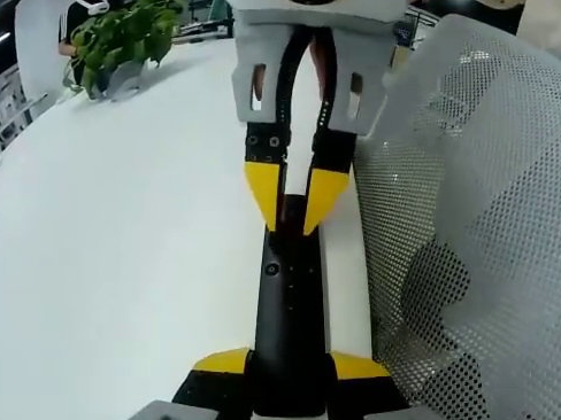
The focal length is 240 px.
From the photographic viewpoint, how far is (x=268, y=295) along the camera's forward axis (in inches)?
5.31

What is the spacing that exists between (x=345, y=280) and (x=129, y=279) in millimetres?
155

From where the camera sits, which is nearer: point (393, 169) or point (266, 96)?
point (266, 96)

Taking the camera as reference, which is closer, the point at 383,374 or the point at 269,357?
the point at 383,374

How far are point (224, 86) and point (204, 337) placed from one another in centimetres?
44.3

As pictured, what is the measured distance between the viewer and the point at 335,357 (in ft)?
0.295

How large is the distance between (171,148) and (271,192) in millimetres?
185

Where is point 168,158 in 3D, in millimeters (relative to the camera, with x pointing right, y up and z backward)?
(-126, 59, -250)

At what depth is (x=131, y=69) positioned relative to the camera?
41.3cm

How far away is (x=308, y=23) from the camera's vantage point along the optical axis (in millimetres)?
98

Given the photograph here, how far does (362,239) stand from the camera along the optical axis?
0.587 feet

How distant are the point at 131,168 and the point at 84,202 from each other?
2.72 inches

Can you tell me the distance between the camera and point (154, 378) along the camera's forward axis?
0.104 m

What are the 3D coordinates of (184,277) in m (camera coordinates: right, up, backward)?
(-0.066, -0.045, -0.153)

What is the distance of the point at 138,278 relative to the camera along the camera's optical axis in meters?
0.150

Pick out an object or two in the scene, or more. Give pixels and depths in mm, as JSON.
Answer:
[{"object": "white counter", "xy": [118, 281], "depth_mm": 146}]

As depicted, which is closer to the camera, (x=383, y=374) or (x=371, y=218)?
(x=383, y=374)

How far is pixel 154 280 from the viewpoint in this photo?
150mm
